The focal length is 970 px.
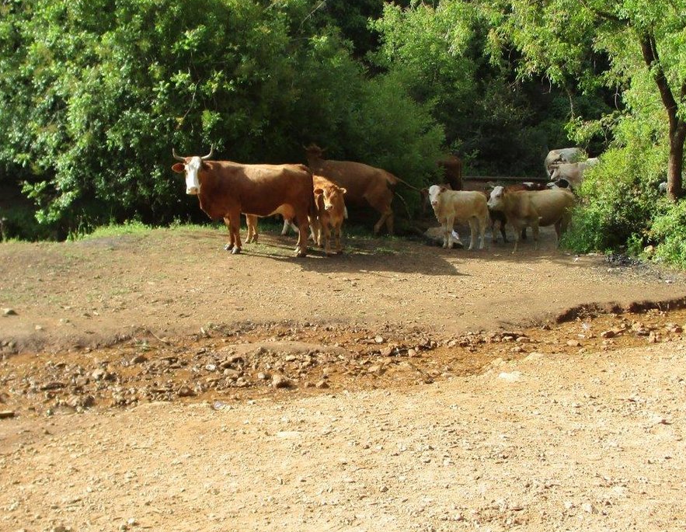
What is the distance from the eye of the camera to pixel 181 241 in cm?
1451

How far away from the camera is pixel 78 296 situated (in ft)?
38.8

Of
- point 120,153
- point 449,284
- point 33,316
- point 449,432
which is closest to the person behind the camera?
point 449,432

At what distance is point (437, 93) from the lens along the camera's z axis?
83.0 feet

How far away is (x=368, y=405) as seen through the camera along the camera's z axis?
8839 millimetres

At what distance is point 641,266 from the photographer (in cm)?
1533

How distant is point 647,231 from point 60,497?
11944 millimetres

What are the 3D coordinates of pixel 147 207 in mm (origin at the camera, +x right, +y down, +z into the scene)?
(-3442, -1027, 17165)

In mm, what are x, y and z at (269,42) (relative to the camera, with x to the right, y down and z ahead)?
(-1210, -3670, 15895)

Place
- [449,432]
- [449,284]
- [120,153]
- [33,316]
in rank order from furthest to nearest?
[120,153]
[449,284]
[33,316]
[449,432]

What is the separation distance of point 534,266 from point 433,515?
892 centimetres

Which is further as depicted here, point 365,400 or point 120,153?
point 120,153

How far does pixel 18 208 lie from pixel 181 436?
14.7 m

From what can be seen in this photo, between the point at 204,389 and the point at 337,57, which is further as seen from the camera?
the point at 337,57

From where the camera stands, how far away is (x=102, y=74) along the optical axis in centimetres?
1568

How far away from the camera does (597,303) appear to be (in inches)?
513

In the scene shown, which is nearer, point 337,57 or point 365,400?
point 365,400

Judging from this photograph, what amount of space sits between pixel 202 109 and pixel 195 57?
845 mm

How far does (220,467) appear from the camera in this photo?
7.27 meters

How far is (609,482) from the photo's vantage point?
7.08 meters

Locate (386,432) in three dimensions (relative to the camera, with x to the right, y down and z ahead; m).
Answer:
(0.36, 1.37, 8.03)

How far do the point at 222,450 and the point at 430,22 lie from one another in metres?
18.5

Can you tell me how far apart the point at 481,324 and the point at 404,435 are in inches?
160
